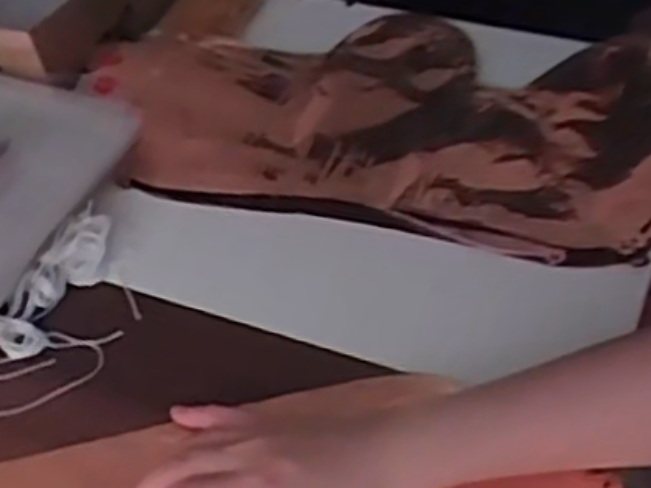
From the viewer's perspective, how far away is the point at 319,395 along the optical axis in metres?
0.556

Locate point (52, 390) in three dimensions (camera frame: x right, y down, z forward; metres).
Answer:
(-0.159, 0.086, 0.580)

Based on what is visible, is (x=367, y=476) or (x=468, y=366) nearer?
(x=367, y=476)

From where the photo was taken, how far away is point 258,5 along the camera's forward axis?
0.910 m

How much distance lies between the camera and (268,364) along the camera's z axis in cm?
58.3

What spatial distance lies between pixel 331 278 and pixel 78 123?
206 millimetres

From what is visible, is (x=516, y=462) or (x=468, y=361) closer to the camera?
(x=516, y=462)

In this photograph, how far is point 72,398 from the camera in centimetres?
57.5

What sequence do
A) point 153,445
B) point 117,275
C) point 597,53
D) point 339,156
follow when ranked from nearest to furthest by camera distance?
point 153,445 < point 117,275 < point 339,156 < point 597,53

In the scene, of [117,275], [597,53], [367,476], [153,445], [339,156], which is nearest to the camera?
[367,476]

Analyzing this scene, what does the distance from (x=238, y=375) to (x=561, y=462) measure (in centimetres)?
19.1

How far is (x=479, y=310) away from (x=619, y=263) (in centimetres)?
9.7

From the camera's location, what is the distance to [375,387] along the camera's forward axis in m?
0.556

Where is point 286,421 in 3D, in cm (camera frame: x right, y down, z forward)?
(-2.1, 9.4, 52.6)

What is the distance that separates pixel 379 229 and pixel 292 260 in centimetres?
6.1

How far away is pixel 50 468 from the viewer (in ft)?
1.751

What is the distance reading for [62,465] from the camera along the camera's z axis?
0.535 metres

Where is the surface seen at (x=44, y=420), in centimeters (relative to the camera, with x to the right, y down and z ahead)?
(-15.9, 10.0, 56.3)

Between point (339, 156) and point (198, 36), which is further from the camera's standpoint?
point (198, 36)

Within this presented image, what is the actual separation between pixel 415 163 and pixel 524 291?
0.121 meters

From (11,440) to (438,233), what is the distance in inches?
11.49

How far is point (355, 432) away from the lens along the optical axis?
500 millimetres

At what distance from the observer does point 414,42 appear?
0.830 meters
